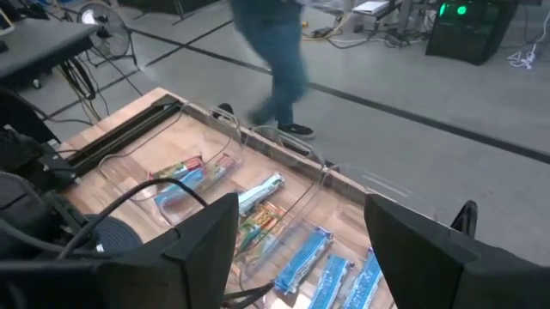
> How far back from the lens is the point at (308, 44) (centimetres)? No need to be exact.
303cm.
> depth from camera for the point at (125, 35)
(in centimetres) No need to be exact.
336cm.
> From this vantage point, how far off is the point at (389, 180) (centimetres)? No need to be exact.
163cm.
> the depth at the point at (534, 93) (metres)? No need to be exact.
2.02m.
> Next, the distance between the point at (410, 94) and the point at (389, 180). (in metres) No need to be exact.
0.92m.
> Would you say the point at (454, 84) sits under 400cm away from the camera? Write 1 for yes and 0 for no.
1
